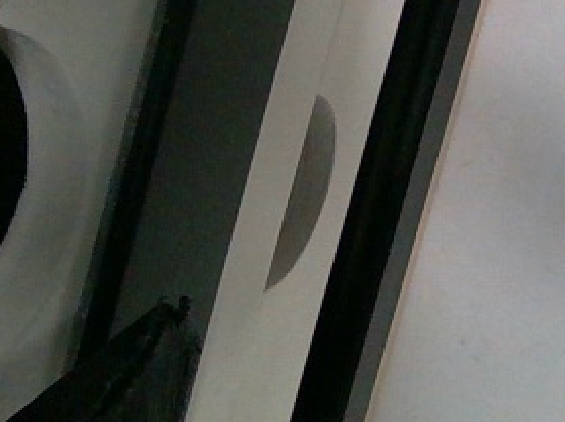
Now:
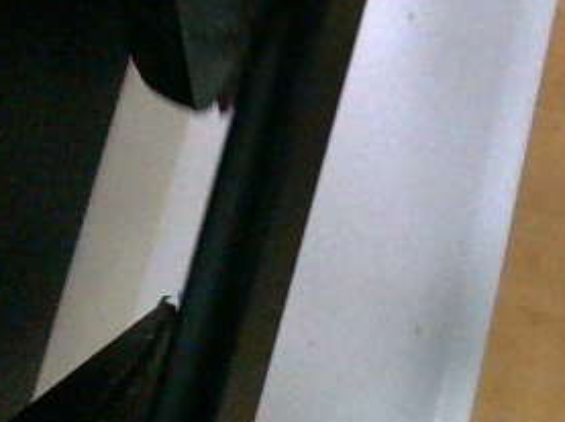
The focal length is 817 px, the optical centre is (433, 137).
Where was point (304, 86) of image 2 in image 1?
moved
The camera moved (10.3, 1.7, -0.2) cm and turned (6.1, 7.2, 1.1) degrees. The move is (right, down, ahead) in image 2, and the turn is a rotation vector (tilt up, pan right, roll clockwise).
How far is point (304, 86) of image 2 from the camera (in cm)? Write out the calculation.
In image 1: it moved, so can't triangulate
Estimated depth: about 8.4 cm
